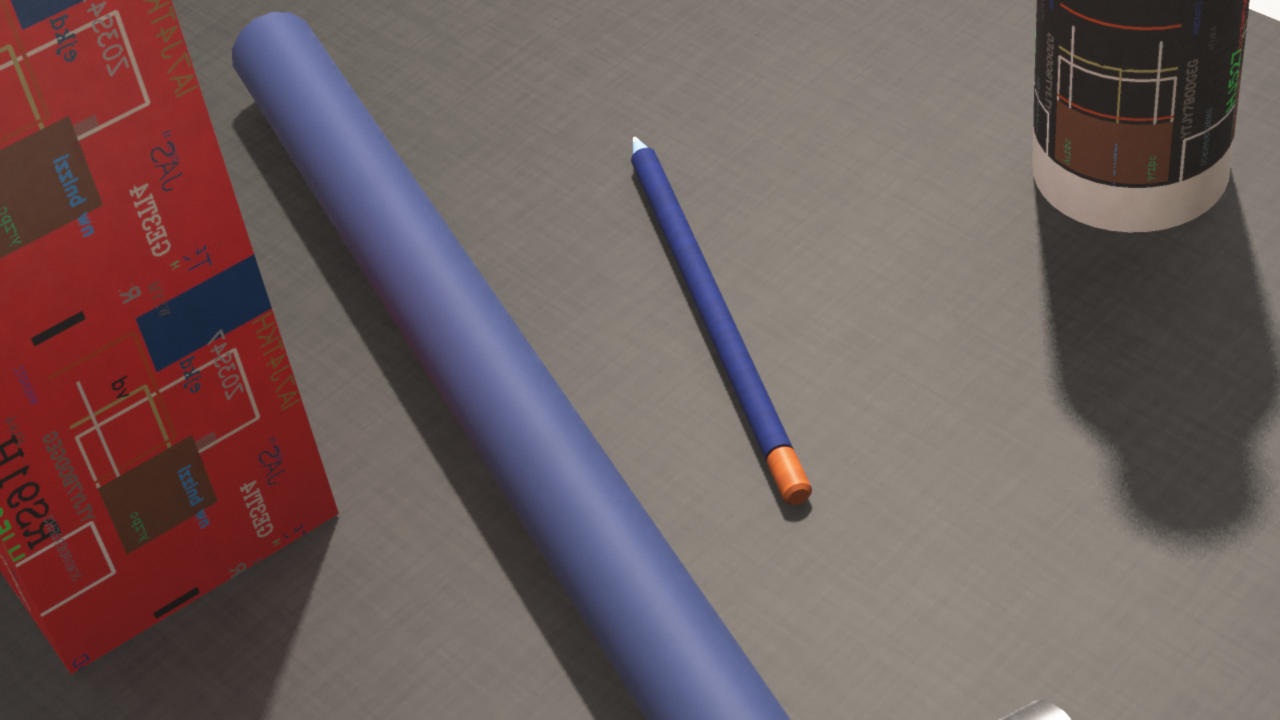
From where the picture was taken, the point at [31, 552] is about 45 cm away.
Between the point at [196, 139] and the point at [1211, 472], the nearer to the camera turns out to be the point at [196, 139].
Measured from the camera, the pen at [722, 328] is 53 cm away.
Relative to the camera, the point at [461, 356] sits at a depth of 50 cm.
The distance from the camera to the point at [622, 573] is 45 cm.
The camera is separated from the point at [332, 663] by 48 cm.
The point at [100, 443] is at a depth of 45 cm.
Straight-line distance, the point at [100, 443] to the pen at [722, 328]: 16 cm.
